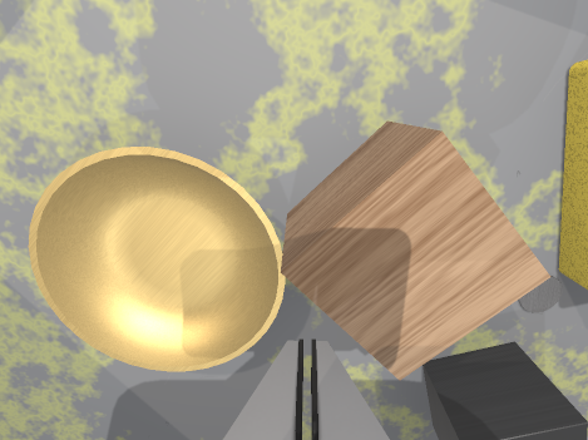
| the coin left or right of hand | right |
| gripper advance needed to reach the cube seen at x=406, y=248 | 1.9 cm |
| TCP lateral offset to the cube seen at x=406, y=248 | 3.1 cm right |
